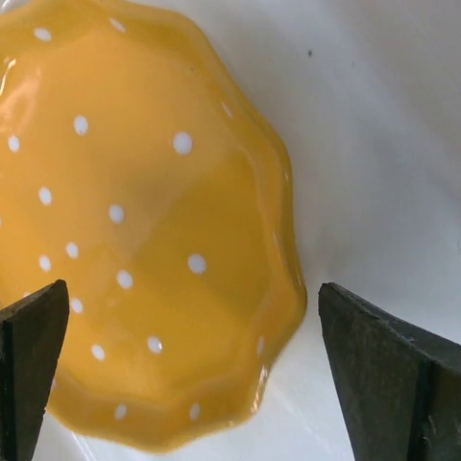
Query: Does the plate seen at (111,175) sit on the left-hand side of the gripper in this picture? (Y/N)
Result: Y
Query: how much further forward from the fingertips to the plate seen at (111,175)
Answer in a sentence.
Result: Looking down the gripper's axis, the fingertips are behind the plate seen at (111,175) by 5.8 cm.
